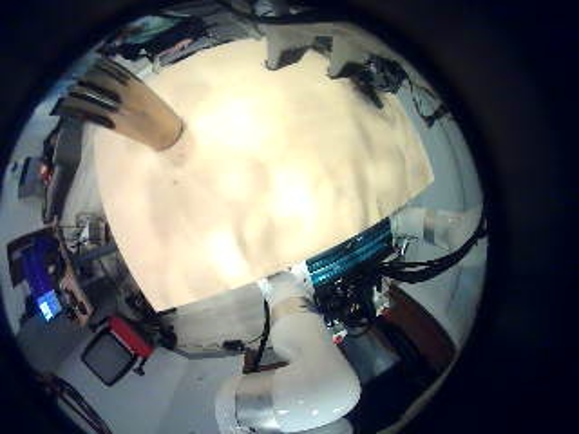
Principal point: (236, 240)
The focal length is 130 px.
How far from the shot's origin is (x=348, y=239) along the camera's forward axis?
0.313 metres

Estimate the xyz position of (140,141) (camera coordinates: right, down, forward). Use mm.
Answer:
(-200, -201, 194)

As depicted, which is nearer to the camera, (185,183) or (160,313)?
(185,183)

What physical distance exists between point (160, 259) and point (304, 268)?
39.1 cm

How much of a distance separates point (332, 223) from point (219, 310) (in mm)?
1382

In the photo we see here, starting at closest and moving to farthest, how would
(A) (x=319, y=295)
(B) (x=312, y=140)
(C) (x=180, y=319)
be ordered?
(B) (x=312, y=140) → (A) (x=319, y=295) → (C) (x=180, y=319)

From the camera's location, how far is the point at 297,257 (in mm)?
296

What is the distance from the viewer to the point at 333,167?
0.237 m

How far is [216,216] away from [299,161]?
21.6 cm

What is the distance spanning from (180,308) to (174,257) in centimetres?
139.5

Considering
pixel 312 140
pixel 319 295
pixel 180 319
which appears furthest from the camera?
pixel 180 319

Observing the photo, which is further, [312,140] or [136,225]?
[136,225]

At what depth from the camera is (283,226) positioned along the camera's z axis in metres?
0.283

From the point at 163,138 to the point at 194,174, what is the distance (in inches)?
4.28

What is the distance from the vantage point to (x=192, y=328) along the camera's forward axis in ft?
4.762

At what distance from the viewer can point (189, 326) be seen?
1453mm

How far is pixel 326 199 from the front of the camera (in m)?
0.257

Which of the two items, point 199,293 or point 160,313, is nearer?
point 199,293

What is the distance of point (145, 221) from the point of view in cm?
31.5

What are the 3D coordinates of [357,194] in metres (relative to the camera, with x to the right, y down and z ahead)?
(0.278, -0.109, 0.242)

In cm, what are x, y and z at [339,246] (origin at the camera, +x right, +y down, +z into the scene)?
(28.0, 1.7, 32.4)

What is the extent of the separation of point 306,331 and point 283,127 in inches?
15.13

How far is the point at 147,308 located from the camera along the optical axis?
1.410 metres
